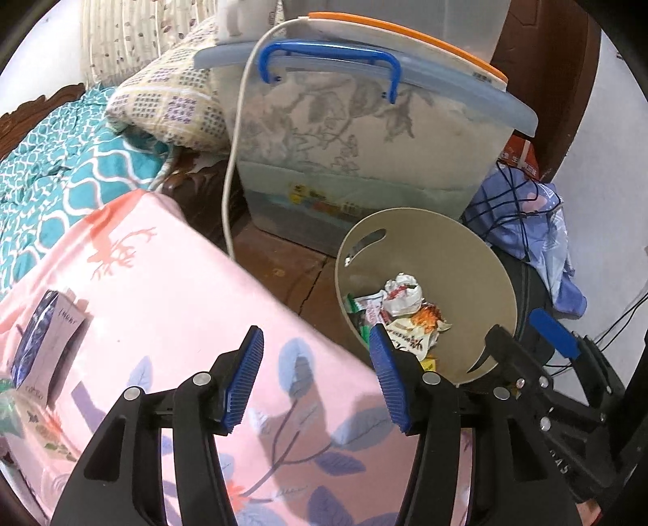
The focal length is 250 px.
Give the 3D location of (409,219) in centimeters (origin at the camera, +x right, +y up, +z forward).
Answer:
(11.5, 6.7, 29.5)

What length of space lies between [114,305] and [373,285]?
34.0cm

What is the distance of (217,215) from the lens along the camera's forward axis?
480mm

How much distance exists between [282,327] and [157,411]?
0.12 metres

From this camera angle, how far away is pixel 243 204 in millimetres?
552

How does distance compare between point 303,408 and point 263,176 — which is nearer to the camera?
point 303,408

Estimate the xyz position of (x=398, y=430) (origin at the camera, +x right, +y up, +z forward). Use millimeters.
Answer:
(54, -107, 137)

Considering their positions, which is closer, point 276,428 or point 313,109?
point 276,428

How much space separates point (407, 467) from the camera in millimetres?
121

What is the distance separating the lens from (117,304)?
19.3 cm

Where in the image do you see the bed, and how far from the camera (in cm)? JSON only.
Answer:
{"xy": [170, 291], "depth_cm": 20.3}

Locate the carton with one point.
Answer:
(44, 344)

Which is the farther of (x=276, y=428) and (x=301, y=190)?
(x=301, y=190)

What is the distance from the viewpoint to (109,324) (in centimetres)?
17.8

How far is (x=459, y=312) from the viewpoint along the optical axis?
0.31m

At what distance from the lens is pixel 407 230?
0.31 metres

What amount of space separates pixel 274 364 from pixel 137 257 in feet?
0.68

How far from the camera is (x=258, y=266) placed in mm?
488

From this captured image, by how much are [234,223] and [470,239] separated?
1.584ft
